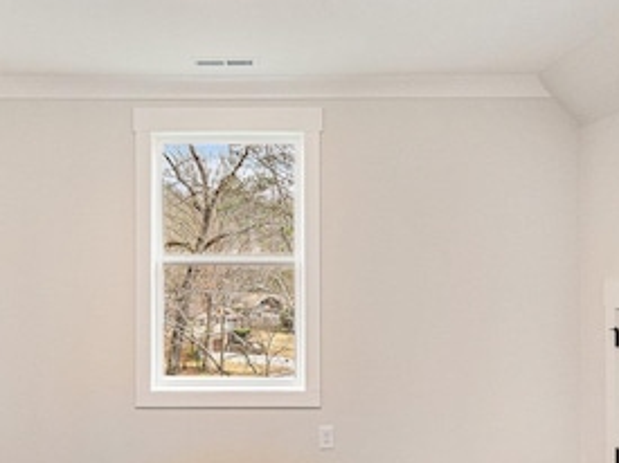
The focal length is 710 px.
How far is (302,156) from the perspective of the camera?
13.1ft

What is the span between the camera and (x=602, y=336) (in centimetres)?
388

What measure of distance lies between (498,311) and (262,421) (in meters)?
1.42

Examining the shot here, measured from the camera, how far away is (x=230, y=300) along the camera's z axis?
13.3ft

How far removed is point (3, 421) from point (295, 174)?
212cm

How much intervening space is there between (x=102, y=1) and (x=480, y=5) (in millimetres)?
1478

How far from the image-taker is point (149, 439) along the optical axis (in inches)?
149

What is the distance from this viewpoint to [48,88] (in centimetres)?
379

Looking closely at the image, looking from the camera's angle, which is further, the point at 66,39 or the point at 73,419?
the point at 73,419

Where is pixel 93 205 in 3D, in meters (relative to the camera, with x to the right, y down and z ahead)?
(-1.20, -0.14, 3.82)

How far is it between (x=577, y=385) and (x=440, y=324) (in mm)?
809

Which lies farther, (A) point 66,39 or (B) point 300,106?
(B) point 300,106

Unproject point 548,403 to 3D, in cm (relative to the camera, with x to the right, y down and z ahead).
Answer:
(127, 94, 405)

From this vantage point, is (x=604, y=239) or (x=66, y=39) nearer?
(x=66, y=39)

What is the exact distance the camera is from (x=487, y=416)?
400cm

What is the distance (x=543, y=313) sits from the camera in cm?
406

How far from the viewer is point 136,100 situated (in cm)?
388

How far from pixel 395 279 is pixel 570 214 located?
102 cm

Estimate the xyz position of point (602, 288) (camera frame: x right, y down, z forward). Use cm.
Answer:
(148, 31, 389)

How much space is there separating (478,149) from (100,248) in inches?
84.2

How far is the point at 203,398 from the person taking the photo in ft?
12.6
